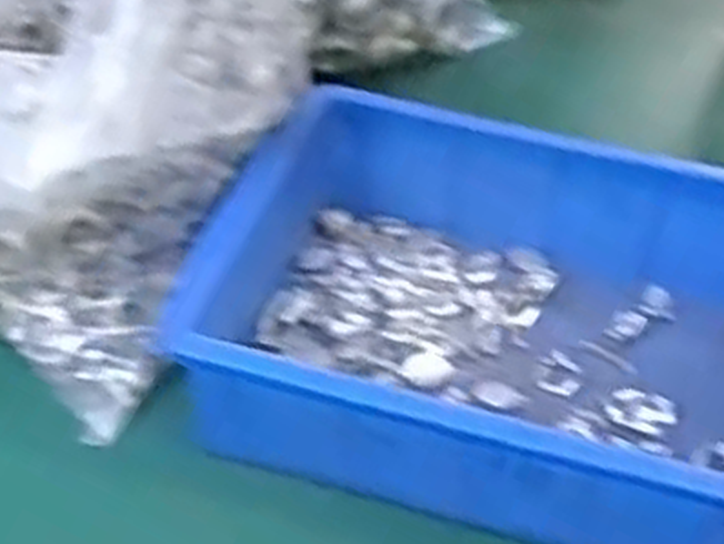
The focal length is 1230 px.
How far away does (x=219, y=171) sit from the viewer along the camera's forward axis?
531 millimetres

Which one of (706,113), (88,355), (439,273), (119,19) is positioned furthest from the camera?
(706,113)

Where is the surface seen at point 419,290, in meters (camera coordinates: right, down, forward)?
(0.026, 0.008, 0.562)

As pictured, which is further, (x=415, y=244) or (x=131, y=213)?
(x=415, y=244)

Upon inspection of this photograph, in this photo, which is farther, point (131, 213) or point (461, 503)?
point (131, 213)

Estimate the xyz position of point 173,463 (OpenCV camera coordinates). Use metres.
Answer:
(-0.076, 0.077, 0.501)

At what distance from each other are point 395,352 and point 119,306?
0.391 ft

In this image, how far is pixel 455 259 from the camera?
57.6cm

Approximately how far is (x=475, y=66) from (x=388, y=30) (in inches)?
2.90

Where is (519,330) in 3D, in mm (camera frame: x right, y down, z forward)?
(70, 26, 546)

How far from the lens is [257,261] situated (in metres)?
0.520

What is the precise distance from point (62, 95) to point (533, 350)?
22.7cm

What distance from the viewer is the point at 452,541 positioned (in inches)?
18.94

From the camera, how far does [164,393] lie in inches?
20.27

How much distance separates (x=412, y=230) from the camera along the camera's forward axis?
23.31 inches

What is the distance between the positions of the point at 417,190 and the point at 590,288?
0.094 meters

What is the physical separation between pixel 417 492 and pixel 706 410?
134 millimetres

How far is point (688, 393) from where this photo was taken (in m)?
0.520

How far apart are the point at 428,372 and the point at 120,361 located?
0.129 m

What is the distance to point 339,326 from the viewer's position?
1.777 ft

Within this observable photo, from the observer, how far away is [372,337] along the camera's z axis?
54.0cm

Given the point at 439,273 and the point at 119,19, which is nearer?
the point at 119,19

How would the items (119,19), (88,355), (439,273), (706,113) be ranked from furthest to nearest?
(706,113), (439,273), (88,355), (119,19)
